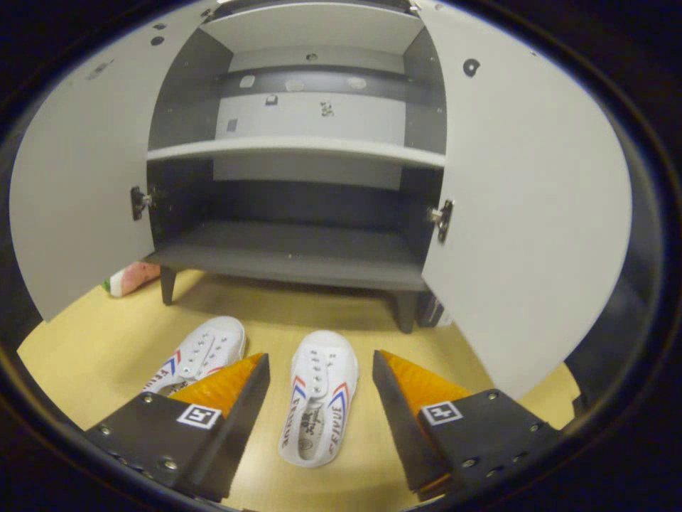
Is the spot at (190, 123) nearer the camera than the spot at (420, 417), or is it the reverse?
The spot at (420, 417)
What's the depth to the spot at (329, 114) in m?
0.478 m
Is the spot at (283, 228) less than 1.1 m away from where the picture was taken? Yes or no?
Yes
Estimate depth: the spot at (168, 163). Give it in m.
0.304 m
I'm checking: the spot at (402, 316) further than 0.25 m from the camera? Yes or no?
Yes
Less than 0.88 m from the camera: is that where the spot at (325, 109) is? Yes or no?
Yes
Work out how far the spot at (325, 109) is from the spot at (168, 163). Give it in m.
0.402 m
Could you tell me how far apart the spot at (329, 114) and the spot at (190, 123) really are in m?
0.343 m
